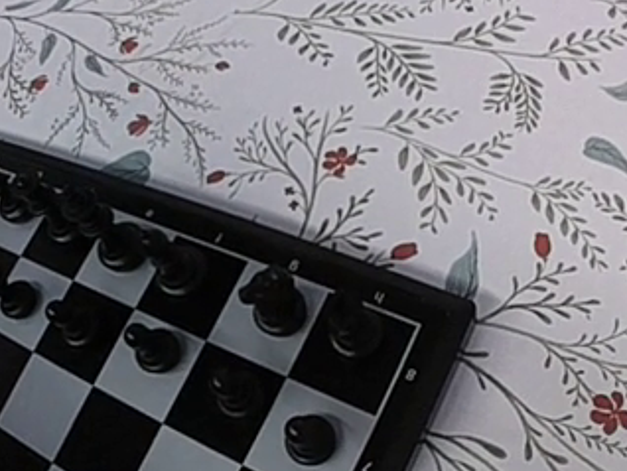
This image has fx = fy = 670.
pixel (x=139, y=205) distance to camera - 25 centimeters.
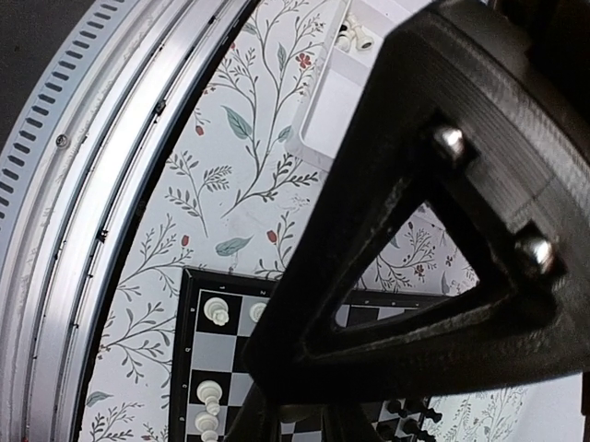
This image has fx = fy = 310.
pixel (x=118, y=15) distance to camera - 21 centimeters.
